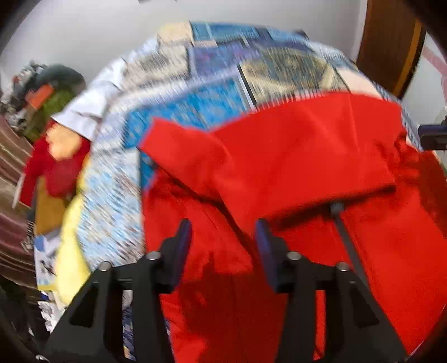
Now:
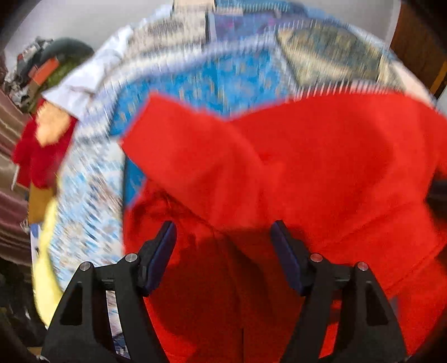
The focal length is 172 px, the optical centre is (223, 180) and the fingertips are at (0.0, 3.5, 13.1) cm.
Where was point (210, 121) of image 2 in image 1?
[197, 134]
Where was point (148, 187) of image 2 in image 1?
[158, 177]
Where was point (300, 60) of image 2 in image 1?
[257, 84]
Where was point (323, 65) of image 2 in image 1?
[275, 85]
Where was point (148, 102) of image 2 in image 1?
[154, 124]
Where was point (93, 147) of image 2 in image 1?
[113, 156]
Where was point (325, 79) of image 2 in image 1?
[275, 95]
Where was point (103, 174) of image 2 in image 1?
[124, 172]
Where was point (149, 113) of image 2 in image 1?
[156, 129]
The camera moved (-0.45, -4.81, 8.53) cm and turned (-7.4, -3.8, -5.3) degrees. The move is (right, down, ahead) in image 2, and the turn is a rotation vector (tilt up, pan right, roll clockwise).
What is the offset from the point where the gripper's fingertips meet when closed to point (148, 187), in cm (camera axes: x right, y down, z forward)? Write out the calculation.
Same point in image 1: (158, 177)
Lens distortion: small
Corrected for the turn = (158, 177) rotated by (7.4, 3.8, 5.3) degrees = (172, 149)
Disparity in y = 149 − 187 = -38 px
Pixels from centre = 149 − 180 = -31 px
Depth = (focal length × move down − pixels from centre × move ahead) / disparity = (172 × (-4.81) − (-31) × 8.53) / (-38) = (-827.32 − (-264.43)) / (-38) = -562.89 / (-38) = 14.8 cm
Right of the camera ≈ -6.9 cm
Down from the camera ≈ 0.7 cm
Offset = (right, down, depth) − fingertips = (-6.9, 0.7, 14.8) − (0.0, 3.5, 13.1) = (-6.9, -2.8, 1.7) cm
If I closed now, would that point be between the fingertips? no
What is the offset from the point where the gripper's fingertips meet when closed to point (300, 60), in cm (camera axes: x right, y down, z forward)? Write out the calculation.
Same point in image 1: (257, 84)
Lens distortion: too large to triangulate
Depth by eye ≈ 18.3 cm
Right of the camera ≈ 11.1 cm
Down from the camera ≈ -17.2 cm
Offset = (right, down, depth) − fingertips = (11.1, -17.2, 18.3) − (0.0, 3.5, 13.1) = (11.1, -20.7, 5.2) cm
If I closed now, would that point be between the fingertips? no
